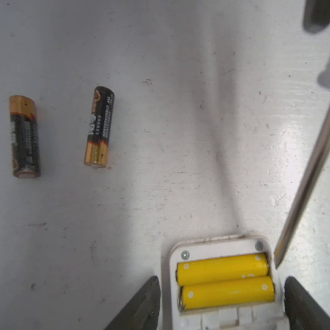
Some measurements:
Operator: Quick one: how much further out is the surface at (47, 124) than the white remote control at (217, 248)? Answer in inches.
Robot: approximately 1.9 inches
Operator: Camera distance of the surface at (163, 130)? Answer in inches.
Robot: approximately 4.7 inches
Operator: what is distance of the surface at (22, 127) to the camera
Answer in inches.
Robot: approximately 5.1 inches
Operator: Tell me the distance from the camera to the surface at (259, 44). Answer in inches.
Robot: approximately 4.6 inches
